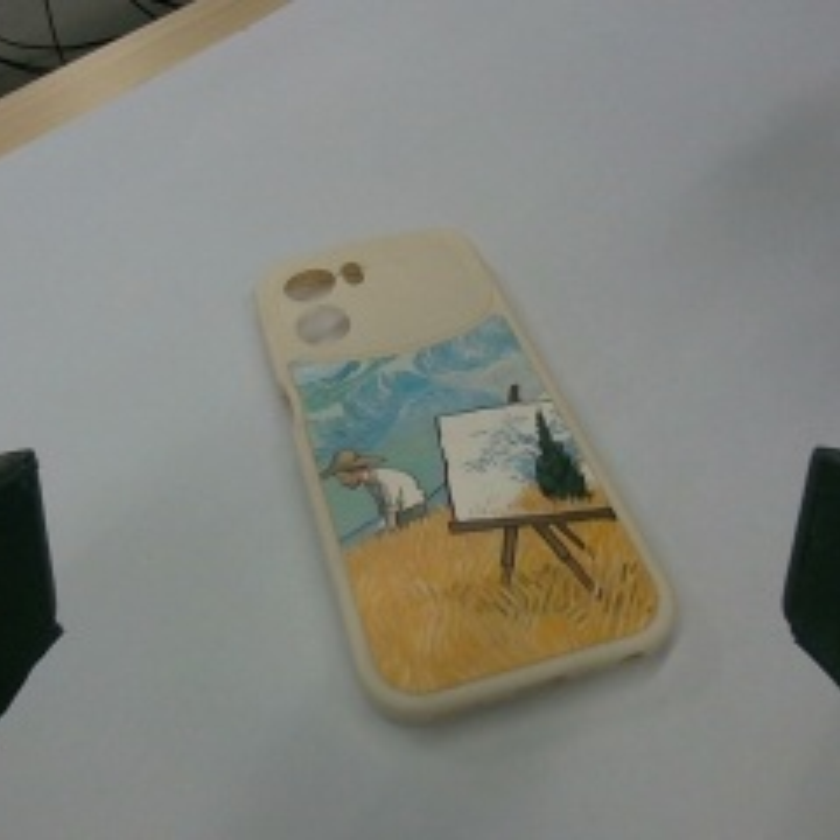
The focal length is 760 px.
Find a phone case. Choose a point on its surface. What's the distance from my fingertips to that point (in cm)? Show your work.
Where the fingertips would meet: pixel (425, 464), depth ≈ 11.2 cm
Phone case: pixel (502, 593), depth ≈ 18.3 cm
Ahead = object depth - fingertip depth = 18.3 - 11.2 = 7.1 cm
Right of the fingertips ≈ 2.5 cm
Down from the fingertips ≈ 3.5 cm
Distance = √(ahead² + right² + down²) = √(7.1² + 2.5² + 3.5²) = 8.3 cm
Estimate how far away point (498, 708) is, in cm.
17.8
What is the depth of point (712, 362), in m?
0.25
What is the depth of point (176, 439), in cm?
23.9
